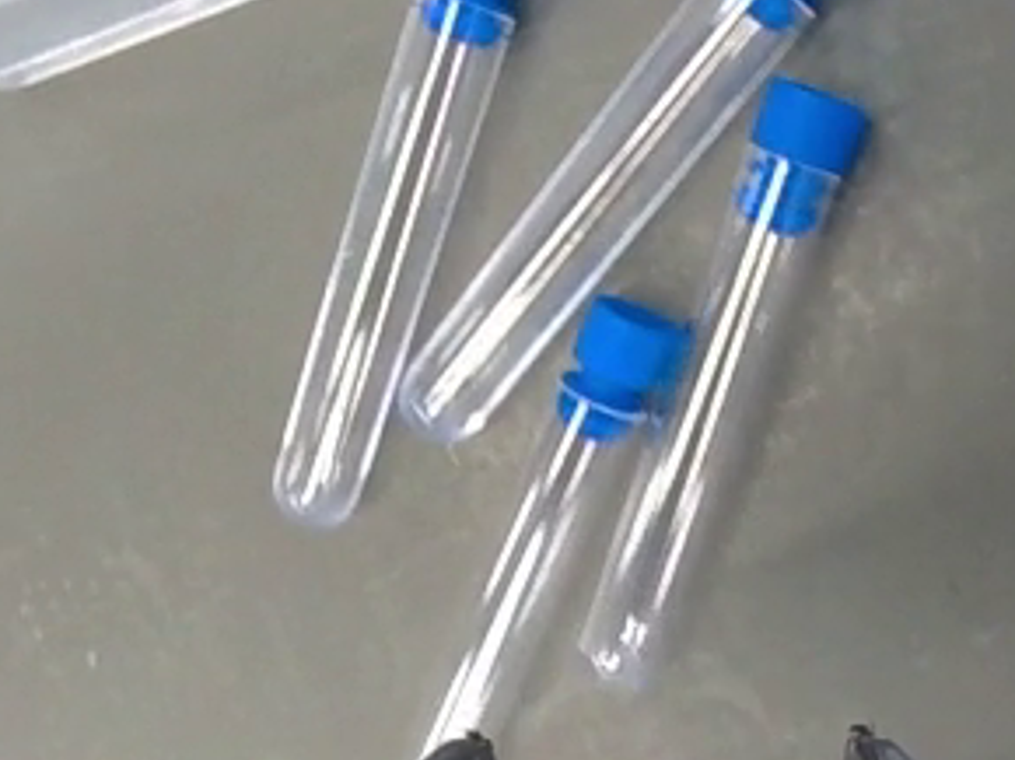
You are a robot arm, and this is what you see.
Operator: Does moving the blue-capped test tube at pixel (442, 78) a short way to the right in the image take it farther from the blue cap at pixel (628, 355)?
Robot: no
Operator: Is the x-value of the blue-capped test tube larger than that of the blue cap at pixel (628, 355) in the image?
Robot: no
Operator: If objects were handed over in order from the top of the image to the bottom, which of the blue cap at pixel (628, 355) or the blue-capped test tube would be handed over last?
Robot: the blue cap
